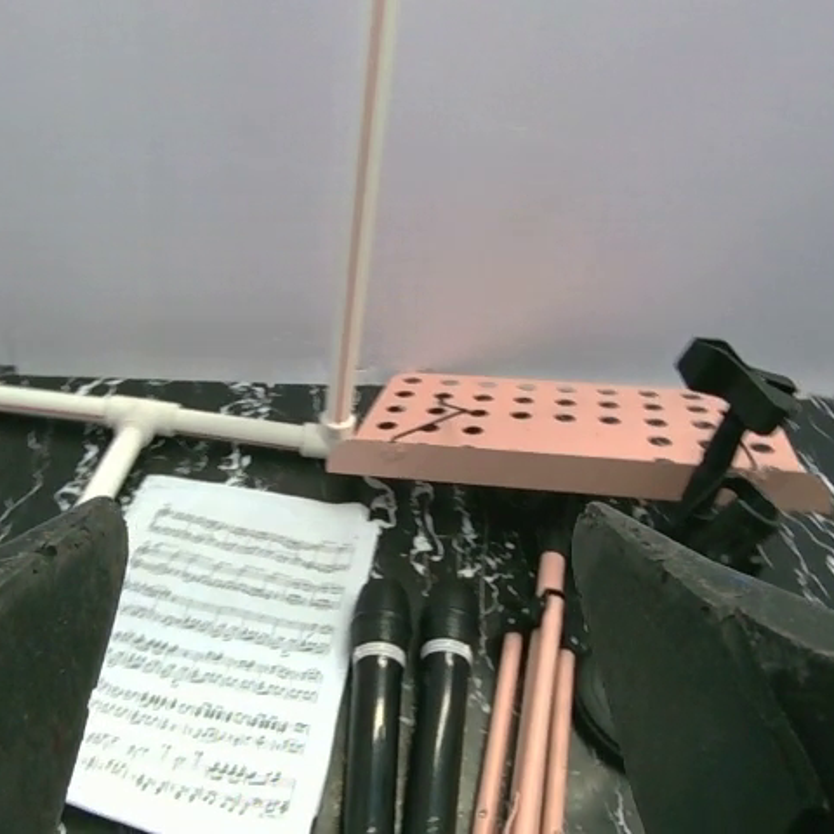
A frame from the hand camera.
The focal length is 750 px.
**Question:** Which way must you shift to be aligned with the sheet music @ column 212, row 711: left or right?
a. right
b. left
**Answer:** b

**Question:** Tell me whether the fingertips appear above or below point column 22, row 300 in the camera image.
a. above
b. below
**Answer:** b

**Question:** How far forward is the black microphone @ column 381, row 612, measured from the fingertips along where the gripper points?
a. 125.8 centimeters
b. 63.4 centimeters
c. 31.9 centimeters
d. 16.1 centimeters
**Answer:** d

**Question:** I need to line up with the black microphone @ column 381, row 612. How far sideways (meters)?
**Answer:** Right by 0.018 meters.

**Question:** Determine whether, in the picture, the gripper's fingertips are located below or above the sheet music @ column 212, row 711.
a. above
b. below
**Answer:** a

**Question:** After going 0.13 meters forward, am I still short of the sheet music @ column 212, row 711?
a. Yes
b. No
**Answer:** b

